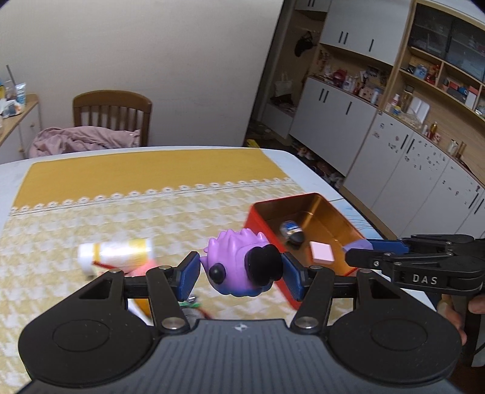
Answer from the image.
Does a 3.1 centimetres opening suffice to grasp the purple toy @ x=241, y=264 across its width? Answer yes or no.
no

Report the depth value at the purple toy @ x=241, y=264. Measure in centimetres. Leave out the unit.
13.0

